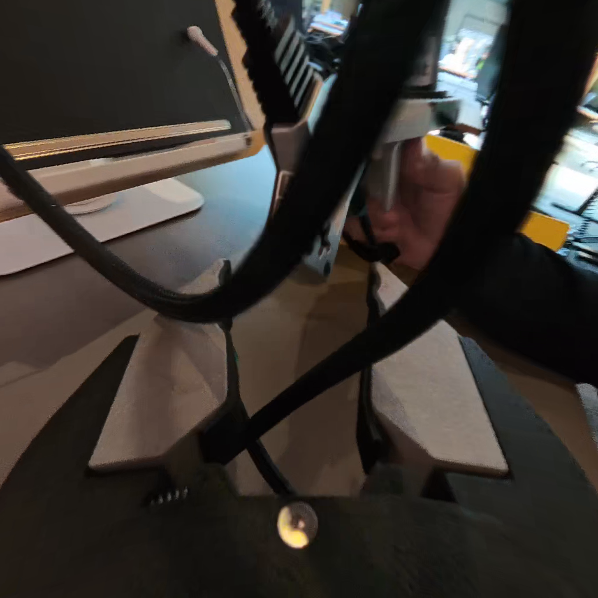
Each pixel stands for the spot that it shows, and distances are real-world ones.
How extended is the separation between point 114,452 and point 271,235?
5.1cm

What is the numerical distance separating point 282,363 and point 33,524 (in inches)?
7.57

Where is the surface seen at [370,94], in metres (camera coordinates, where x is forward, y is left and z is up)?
(0.042, -0.009, 0.027)

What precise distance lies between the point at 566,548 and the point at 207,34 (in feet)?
1.232

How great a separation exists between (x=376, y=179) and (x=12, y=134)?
20.0 cm

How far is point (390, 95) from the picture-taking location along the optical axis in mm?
49

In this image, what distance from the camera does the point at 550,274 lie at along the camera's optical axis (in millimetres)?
285

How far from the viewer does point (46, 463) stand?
2.46 inches

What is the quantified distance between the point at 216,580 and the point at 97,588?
0.015m

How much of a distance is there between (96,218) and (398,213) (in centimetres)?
27.3

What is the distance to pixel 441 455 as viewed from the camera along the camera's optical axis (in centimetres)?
6.3

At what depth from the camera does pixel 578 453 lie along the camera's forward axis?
24.4 centimetres

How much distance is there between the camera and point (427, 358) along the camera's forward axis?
85mm

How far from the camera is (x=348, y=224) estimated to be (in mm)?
248

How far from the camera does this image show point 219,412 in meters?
0.071

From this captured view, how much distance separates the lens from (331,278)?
336 mm

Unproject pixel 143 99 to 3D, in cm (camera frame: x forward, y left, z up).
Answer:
(23.9, 11.2, 14.6)

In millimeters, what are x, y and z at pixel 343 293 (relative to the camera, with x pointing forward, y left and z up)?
(322, -44, 7)
